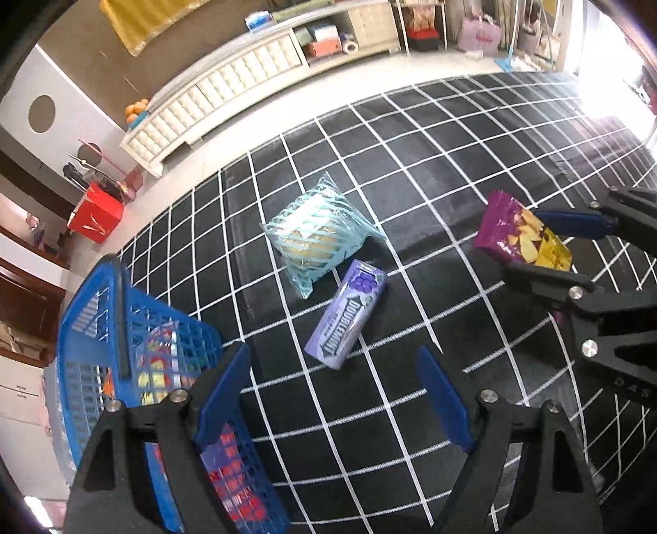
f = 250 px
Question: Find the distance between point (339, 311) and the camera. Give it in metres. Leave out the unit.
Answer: 0.178

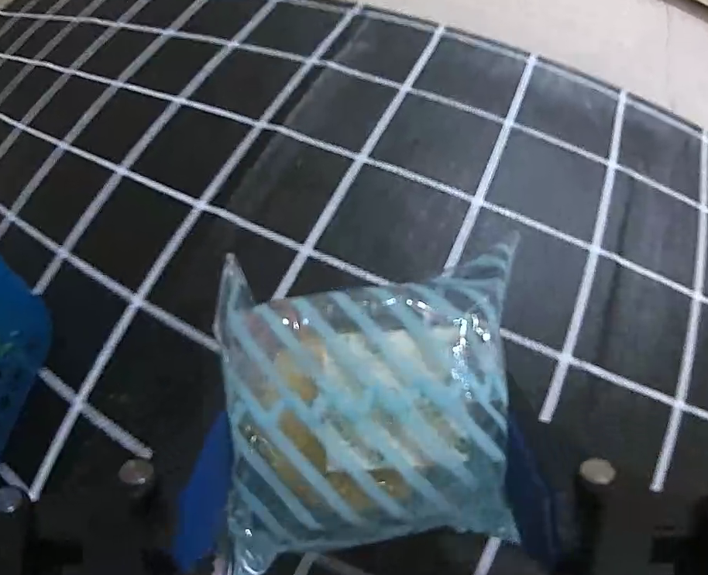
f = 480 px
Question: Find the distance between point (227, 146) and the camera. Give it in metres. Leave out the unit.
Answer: 0.200

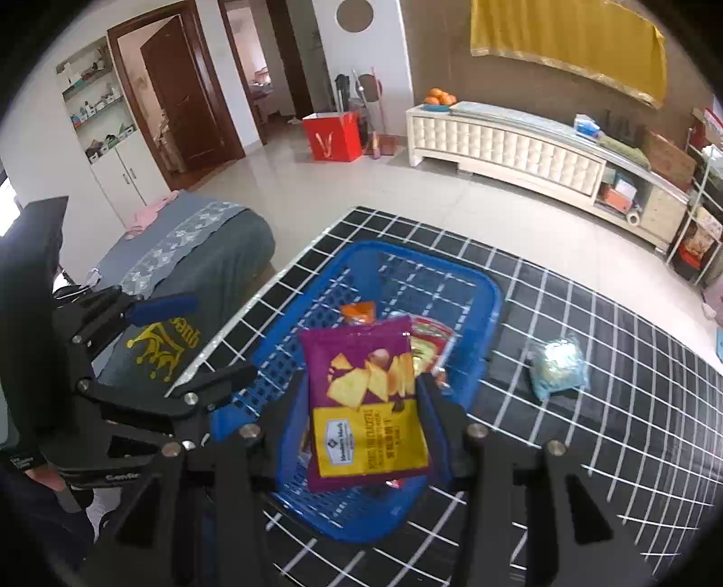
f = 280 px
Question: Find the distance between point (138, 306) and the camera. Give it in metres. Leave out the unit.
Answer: 0.143

